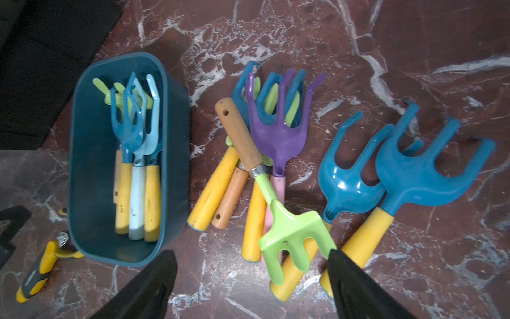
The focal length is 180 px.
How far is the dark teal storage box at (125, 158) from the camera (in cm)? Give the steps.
Real span ≈ 16.7 cm
Edge pixels: (69, 157), (189, 161)
Span in the image = √((189 − 69)² + (161 − 157)²) = 120 px
Depth = focal length × real span / span in the image = 180 × 16.7 / 120 = 25.1 cm
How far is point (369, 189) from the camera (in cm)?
19.7
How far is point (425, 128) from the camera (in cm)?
19.3
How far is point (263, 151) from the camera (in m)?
0.201
